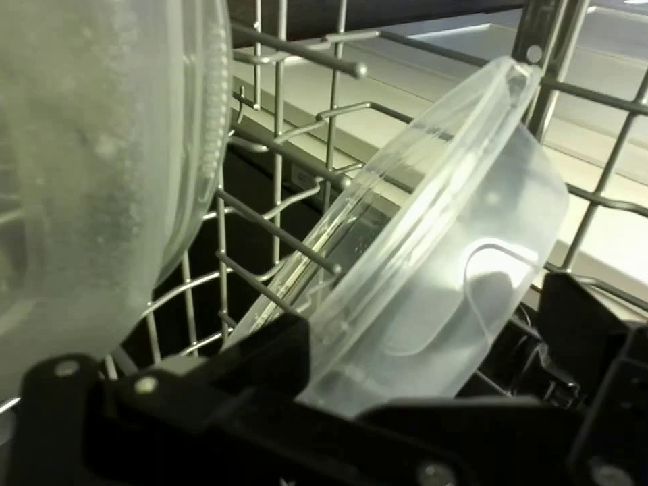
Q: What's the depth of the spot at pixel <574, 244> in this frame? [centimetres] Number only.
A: 23.6
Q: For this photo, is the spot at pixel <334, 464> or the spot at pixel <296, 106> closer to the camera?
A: spot at pixel <334, 464>
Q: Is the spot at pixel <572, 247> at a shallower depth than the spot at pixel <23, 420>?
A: No.
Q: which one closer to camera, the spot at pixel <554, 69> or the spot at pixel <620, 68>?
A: spot at pixel <554, 69>
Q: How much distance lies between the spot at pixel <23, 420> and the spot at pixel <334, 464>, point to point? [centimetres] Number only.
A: 5.5
